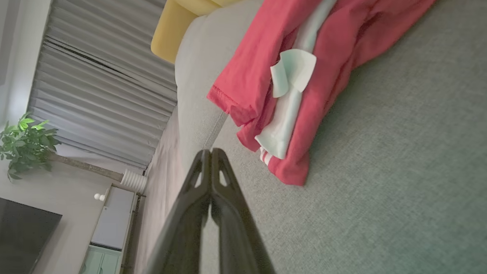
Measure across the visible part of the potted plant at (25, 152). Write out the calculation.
Actual span ≈ 73.7 cm
Endpoints: (16, 179), (35, 124)
Apparent span = √((35 − 16)² + (179 − 124)²) = 58 px
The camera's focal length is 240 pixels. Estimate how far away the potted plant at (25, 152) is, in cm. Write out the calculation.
Distance from the camera = focal length × actual span / apparent span = 240 × 73.7 / 58 = 305.0 cm
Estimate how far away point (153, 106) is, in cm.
387.5
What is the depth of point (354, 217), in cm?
14.0
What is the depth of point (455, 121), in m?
0.112
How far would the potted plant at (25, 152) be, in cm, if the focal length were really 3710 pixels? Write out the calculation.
Distance from the camera = focal length × actual span / apparent span = 3710 × 73.7 / 58 = 4714.3 cm
